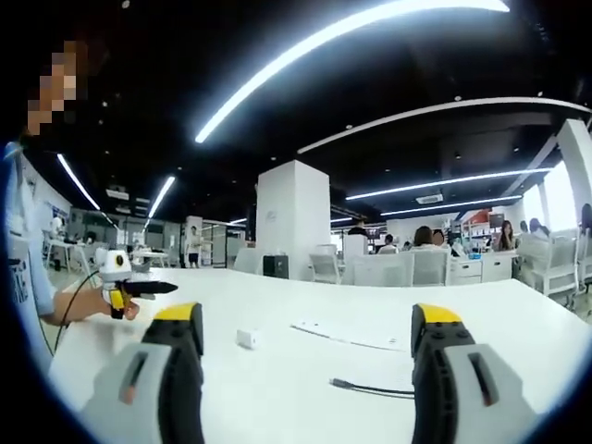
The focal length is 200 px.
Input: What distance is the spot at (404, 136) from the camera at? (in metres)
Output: Roughly 2.855 metres
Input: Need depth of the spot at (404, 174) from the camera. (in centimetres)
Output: Roughly 410.4 centimetres
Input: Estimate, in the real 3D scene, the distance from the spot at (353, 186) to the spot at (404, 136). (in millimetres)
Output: Roughly 2171 millimetres
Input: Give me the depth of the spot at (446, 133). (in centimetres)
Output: Roughly 249.3 centimetres
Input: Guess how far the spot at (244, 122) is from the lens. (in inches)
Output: Roughly 104.1 inches
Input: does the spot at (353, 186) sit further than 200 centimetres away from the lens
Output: Yes
